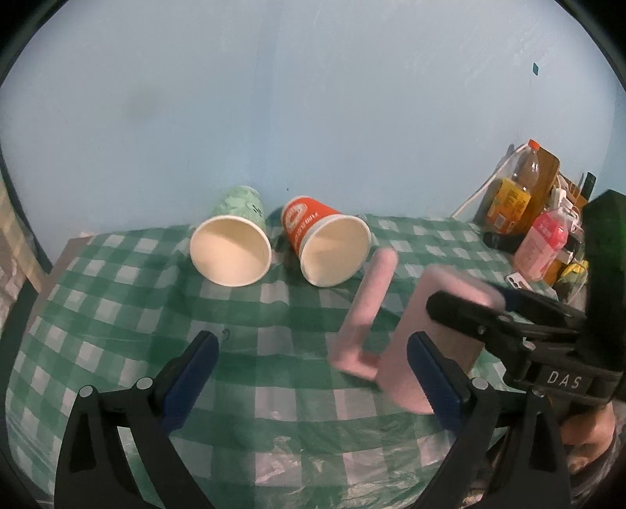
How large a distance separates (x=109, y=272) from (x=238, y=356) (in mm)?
220

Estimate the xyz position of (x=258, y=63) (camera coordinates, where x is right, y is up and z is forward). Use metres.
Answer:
(-0.066, 0.250, 0.216)

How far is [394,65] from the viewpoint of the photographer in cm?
24.2

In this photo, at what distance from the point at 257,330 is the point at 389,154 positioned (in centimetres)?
32.8

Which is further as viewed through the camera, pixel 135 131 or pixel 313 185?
pixel 313 185

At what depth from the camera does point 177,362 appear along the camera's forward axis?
7.8cm

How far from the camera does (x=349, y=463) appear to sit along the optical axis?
0.460 feet

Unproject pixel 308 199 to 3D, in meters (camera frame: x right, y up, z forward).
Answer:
(-0.003, 0.084, 0.307)

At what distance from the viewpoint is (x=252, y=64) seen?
0.215 m

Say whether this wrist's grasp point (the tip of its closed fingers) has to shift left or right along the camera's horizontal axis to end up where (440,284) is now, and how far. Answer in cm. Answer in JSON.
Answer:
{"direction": "right", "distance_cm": 8.0}

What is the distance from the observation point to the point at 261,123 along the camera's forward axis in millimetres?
276

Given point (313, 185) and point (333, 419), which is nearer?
point (333, 419)

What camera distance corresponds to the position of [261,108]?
0.858ft

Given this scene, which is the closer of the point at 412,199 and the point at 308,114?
the point at 308,114

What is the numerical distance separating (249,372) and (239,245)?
14.5 centimetres

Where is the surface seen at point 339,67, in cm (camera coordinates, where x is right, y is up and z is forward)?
(3.8, 26.1, 23.9)

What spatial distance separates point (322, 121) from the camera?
29.4 cm

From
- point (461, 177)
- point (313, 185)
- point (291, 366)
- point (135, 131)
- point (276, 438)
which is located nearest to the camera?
point (276, 438)

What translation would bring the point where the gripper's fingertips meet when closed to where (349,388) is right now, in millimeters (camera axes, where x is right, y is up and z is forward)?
(35, -77, 63)

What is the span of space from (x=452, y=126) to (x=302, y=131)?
0.277 m

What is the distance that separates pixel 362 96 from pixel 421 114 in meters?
0.111

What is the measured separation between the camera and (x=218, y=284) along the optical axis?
10.15 inches

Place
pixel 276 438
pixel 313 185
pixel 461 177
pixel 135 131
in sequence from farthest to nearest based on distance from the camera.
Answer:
pixel 461 177
pixel 313 185
pixel 135 131
pixel 276 438

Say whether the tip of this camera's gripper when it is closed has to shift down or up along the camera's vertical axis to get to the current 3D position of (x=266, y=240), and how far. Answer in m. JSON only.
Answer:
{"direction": "up", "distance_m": 0.059}

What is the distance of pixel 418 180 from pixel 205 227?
0.371 meters

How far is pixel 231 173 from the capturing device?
0.315 metres

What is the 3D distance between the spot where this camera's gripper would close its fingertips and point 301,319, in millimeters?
116
